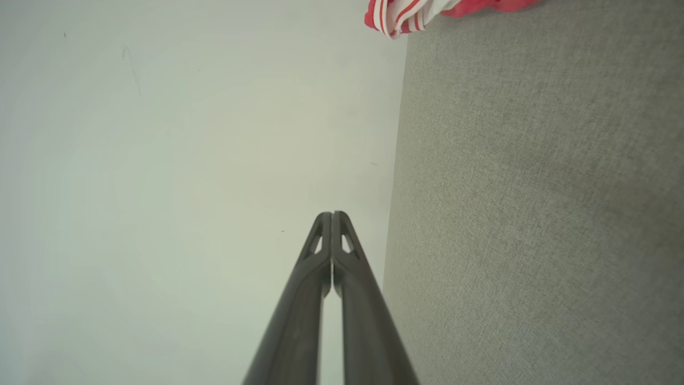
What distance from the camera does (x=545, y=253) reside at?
156 millimetres

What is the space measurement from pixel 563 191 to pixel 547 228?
24 mm

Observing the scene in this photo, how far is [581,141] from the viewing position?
13.2cm

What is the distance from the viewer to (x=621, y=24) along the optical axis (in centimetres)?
10.9

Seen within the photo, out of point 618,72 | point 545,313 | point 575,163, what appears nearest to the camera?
point 618,72

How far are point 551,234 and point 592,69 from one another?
0.089 meters

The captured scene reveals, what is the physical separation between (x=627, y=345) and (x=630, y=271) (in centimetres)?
3.6

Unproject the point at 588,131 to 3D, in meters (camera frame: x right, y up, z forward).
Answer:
(0.126, 0.041, 0.128)

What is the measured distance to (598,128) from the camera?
0.405 ft

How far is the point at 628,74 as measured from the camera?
0.109m

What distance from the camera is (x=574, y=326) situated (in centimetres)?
14.0

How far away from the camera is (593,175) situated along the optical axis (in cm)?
12.7

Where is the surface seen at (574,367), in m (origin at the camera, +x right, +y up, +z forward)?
(0.131, -0.088, 0.140)

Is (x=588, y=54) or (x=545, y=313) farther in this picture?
(x=545, y=313)

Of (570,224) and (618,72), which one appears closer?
(618,72)

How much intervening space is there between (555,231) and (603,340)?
0.195 ft

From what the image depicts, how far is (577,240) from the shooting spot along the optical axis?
0.451 feet
